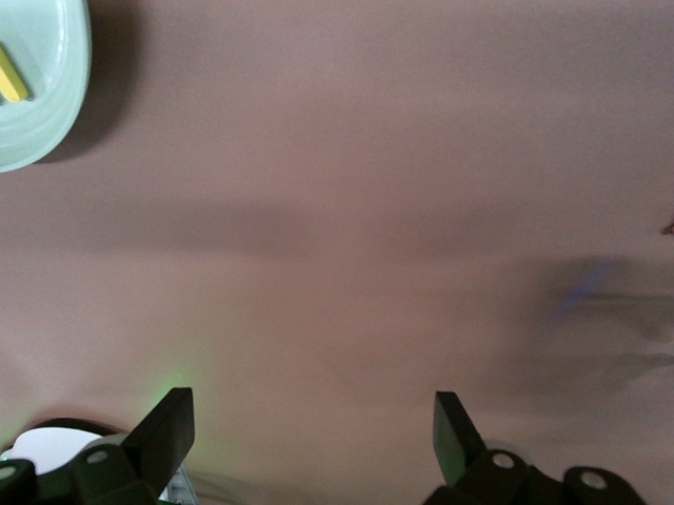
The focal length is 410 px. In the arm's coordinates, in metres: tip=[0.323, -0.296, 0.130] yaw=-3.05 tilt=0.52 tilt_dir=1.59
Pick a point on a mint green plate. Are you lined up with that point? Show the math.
Mint green plate: pixel (45, 34)
Going straight down, the gripper lands at: (332, 230)
Error right in the picture ≈ -0.142 m
Error up in the picture ≈ 0.123 m
Picture right, in the arm's axes = (cos(yaw), sin(yaw)) = (cos(-3.05), sin(-3.05)) = (-0.996, -0.091)
Picture up, in the arm's axes = (-sin(yaw), cos(yaw)) = (0.091, -0.996)
Move = error right * picture right + error up * picture up = -0.142 * (-0.996, -0.091) + 0.123 * (0.091, -0.996) = (0.153, -0.110) m
Target = tip + move = (0.323, -0.296) + (0.153, -0.110) = (0.476, -0.406) m
Length of the move = sqrt(0.153^2 + (-0.110)^2) = 0.188 m
Lined up (within 0.02 m)? 0.188 >= 0.02, so no
